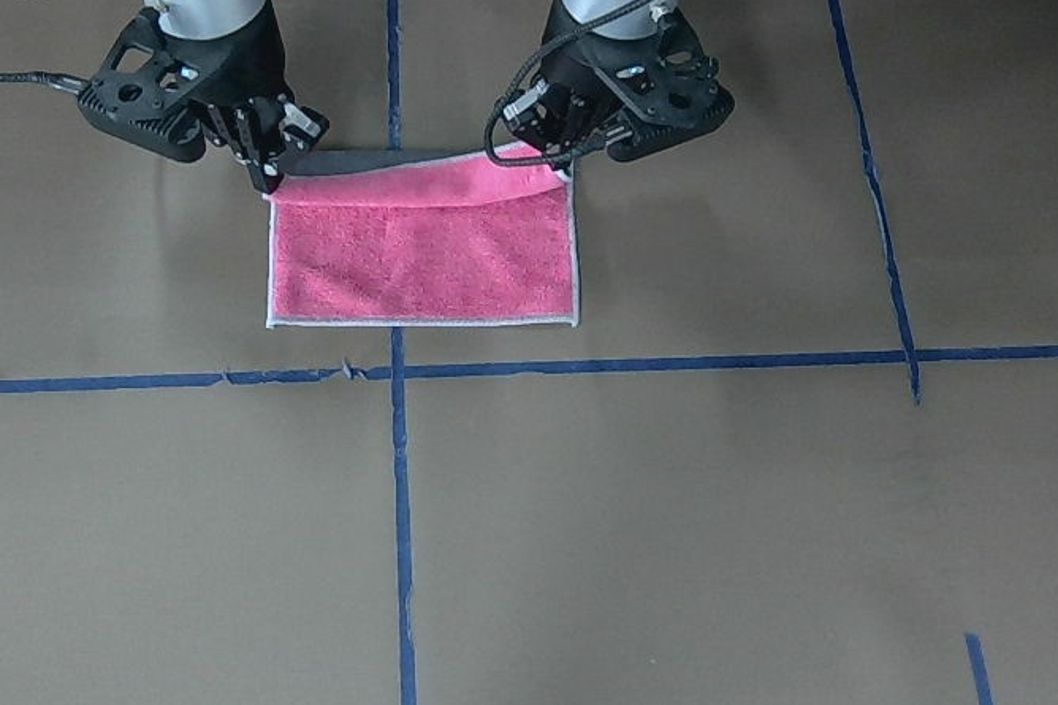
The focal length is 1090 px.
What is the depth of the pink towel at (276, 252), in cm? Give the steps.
Physical span ≈ 11.7 cm
Edges: (268, 327), (284, 176)
Span in the image = √((284 − 268)² + (327 − 176)²) = 152 px
Distance from the camera = focal length × physical span / span in the image = 1090 × 11.7 / 152 = 83.9 cm
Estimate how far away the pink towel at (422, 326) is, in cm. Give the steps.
Physical span ≈ 24.0 cm
Edges: (268, 327), (577, 325)
Span in the image = √((577 − 268)² + (327 − 325)²) = 309 px
Distance from the camera = focal length × physical span / span in the image = 1090 × 24.0 / 309 = 84.7 cm
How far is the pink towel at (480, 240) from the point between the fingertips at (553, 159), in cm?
8.9
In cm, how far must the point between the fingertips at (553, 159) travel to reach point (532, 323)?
13.0
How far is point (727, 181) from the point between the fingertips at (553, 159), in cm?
16.2
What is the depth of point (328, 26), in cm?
96.3
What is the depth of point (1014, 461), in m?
0.824
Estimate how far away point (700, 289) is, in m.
0.878
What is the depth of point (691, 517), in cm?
80.1
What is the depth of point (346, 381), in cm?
83.0
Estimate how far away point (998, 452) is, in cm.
83.0
